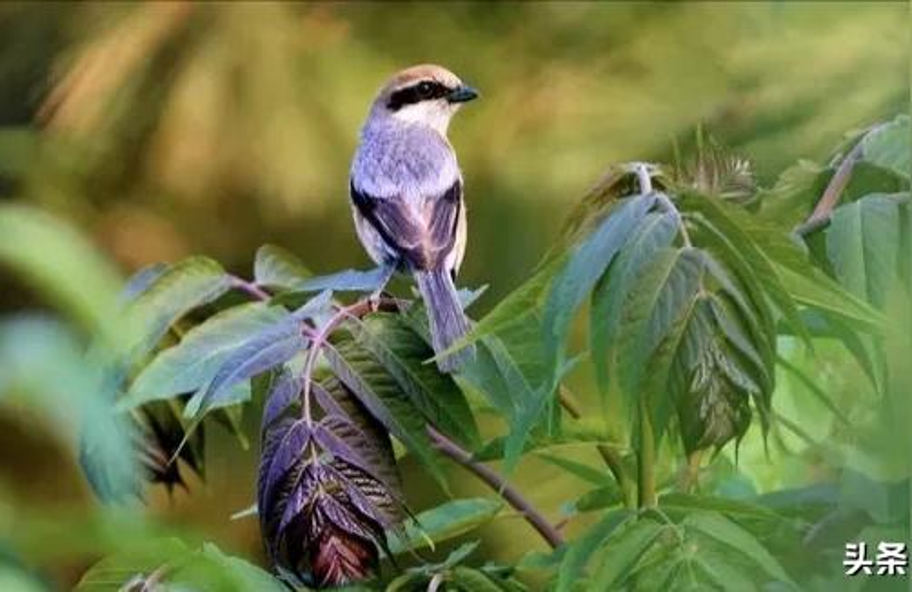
Q1. Any idea how wide the bird at column 415, row 195 is? Answer in a sentence.
A1. I'd put it at 0.07 m.

Q2. From the image, estimate how long the bird at column 415, row 195 really is. Answer in a sentence.
A2. I'd put the bird at column 415, row 195 at 0.19 m.

Q3. How far is the bird at column 415, row 195 from me, looking through this camera? Tell me briefly.
A3. Close to 1.81 m.

